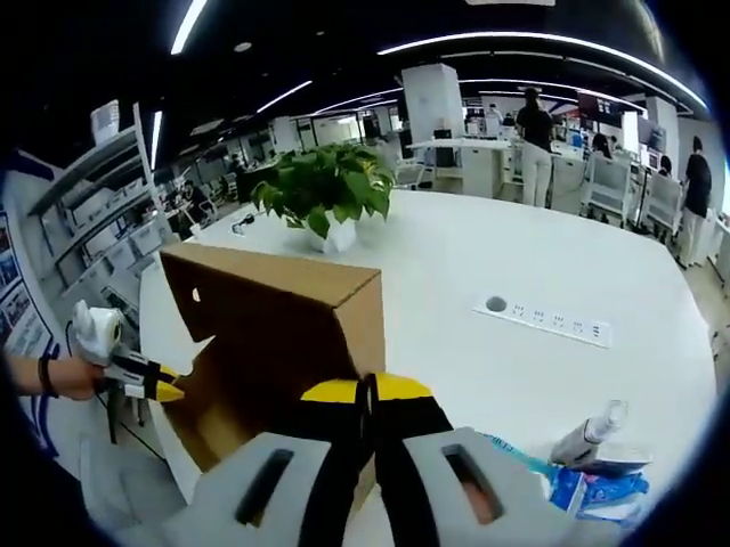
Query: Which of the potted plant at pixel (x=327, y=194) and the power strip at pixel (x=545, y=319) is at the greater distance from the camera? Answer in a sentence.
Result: It would be the potted plant.
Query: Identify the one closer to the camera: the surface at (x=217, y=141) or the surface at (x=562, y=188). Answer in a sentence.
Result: The surface at (x=562, y=188) is nearer.
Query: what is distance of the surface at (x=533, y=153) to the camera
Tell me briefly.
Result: Somewhere near 1.72 metres.
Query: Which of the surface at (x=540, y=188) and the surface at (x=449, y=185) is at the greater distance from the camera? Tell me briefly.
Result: The surface at (x=449, y=185).
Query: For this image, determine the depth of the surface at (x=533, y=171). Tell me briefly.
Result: Maybe 1.83 metres.
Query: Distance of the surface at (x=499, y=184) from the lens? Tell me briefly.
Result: About 2.72 metres from the camera.
